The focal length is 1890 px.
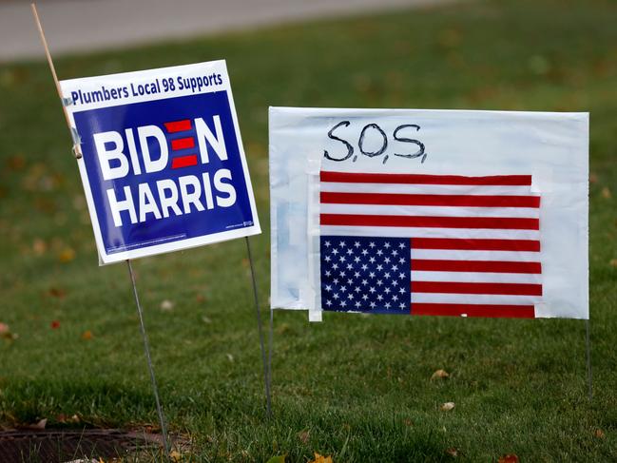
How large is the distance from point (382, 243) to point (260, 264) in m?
5.98

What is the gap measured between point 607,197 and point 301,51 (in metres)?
14.5

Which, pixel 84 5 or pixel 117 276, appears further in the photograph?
pixel 84 5

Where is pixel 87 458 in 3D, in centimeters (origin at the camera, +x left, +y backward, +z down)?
(103, -880, 106)

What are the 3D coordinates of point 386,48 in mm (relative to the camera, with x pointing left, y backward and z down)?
(-1229, -29860, -2894)

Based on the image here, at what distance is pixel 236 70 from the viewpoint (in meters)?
27.6

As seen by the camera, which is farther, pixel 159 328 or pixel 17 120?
pixel 17 120

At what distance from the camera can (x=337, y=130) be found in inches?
363

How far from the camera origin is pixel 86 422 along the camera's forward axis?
10140 millimetres

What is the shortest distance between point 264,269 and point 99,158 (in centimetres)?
647

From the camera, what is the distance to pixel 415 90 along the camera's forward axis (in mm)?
26125

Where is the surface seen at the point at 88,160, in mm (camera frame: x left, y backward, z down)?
(993, -8562, -322)

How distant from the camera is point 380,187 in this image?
30.5 ft

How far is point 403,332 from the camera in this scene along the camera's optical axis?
1184cm

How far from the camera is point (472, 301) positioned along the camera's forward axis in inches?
368

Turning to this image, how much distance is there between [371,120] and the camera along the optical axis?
30.2 feet

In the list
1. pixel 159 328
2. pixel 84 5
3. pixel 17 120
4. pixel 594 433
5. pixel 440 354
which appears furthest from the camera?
pixel 84 5

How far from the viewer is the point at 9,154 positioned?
2356cm

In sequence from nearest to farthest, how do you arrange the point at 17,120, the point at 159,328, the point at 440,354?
the point at 440,354 → the point at 159,328 → the point at 17,120

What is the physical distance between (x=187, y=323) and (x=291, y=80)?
14.1 metres

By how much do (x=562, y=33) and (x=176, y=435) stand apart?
2264 cm

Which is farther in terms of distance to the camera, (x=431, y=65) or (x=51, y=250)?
(x=431, y=65)

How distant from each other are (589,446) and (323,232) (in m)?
1.75
